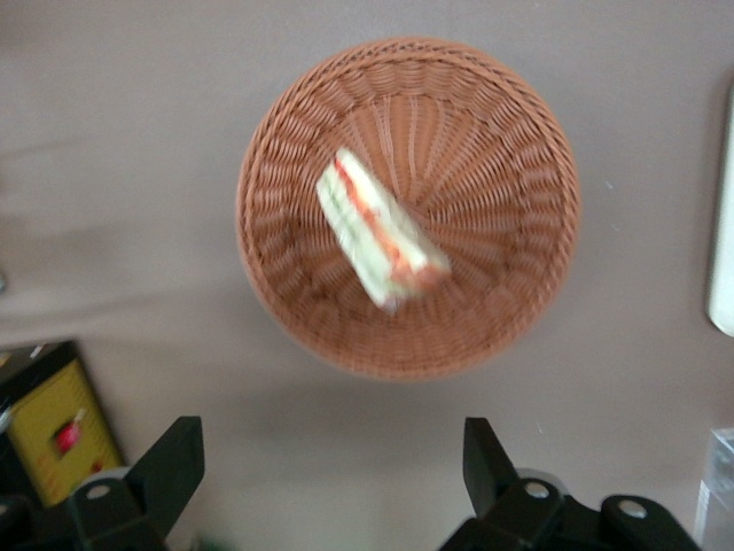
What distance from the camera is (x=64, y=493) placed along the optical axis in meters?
0.437

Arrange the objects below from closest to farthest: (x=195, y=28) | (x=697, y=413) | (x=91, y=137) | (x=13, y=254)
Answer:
(x=195, y=28) < (x=91, y=137) < (x=13, y=254) < (x=697, y=413)

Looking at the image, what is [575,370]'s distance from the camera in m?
0.482

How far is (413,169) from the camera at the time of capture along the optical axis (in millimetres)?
407

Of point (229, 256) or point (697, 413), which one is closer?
point (229, 256)

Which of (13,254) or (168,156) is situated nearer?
(168,156)

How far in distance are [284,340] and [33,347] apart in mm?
271

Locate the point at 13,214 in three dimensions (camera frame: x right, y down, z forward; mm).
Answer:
(-359, -68, 444)

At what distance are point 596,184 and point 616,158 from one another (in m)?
0.027

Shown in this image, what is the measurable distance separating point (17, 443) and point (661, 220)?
0.631 m

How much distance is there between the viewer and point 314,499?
0.549 m

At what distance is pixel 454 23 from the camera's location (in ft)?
1.248

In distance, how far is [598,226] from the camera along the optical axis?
0.432 m

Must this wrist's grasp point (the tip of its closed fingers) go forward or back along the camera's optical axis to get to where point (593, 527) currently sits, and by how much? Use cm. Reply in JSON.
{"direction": "back", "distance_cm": 6.6}

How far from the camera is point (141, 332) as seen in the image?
1.582ft

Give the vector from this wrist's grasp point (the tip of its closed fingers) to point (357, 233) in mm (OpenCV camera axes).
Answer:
(2, -90, 186)

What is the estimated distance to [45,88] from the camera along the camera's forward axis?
16.00 inches

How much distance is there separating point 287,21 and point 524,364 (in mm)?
408

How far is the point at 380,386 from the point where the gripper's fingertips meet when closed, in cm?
33.9

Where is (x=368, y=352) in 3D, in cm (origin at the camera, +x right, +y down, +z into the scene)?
(-0.1, 6.9, 43.3)

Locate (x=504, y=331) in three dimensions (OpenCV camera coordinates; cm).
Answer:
(12.4, 4.6, 41.3)

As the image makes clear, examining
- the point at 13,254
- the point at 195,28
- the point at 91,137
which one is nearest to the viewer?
the point at 195,28

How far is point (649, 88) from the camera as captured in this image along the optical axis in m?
0.392

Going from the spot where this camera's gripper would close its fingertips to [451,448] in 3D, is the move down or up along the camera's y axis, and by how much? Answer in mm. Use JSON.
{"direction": "down", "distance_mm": 142}

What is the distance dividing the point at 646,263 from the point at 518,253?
0.450ft

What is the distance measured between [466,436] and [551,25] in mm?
380
